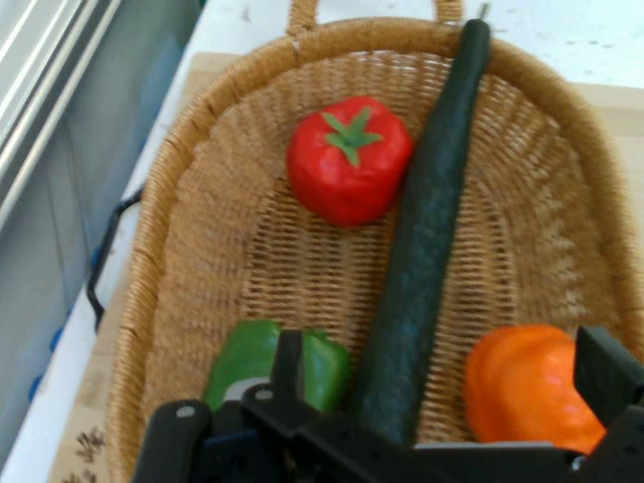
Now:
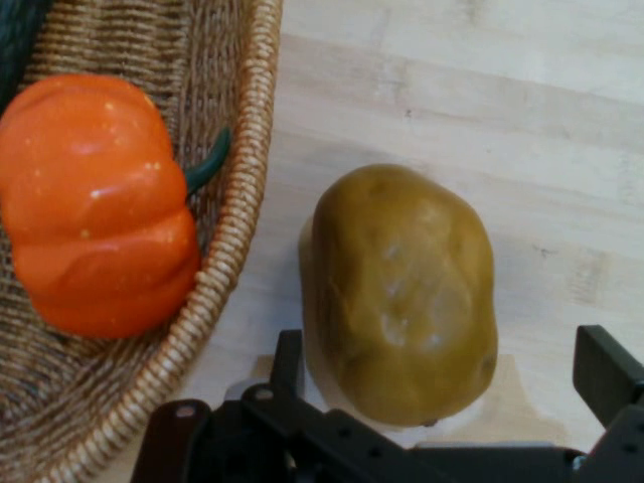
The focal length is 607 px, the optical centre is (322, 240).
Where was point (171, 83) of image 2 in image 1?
[511, 299]
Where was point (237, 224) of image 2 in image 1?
out of view
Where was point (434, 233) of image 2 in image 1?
out of view
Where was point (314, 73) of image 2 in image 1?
hidden
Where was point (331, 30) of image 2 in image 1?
hidden
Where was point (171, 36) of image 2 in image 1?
[502, 266]
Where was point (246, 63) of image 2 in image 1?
[635, 312]
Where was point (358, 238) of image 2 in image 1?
out of view
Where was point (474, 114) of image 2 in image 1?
out of view
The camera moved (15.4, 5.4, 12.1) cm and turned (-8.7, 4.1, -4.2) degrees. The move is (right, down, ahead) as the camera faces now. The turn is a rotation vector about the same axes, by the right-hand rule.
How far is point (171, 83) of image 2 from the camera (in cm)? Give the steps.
Same point in image 1: (511, 299)
Lens distortion: small
Without the rotation = (511, 299) rotated by (8.7, -4.1, 4.2) degrees = (462, 218)
Disparity in x = 462 - 171 = 291 px
Pixels from centre = 462 - 322 = 140 px
Depth = (focal length * move right - pixels from centre * move ahead) / disparity = (607 * 15.4 - 140 * 12.1) / 291 = (9347.8 - 1694) / 291 = 7653.8 / 291 = 26.3 cm
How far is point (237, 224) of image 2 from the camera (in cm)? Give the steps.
Same point in image 1: out of view, so can't triangulate
Depth by eye ≈ 17.5 cm
